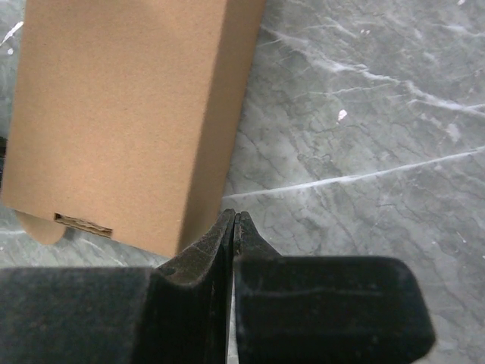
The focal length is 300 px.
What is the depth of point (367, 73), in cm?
15.3
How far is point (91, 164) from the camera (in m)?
0.129
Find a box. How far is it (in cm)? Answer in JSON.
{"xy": [130, 89], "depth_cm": 12.3}
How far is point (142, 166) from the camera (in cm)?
12.4
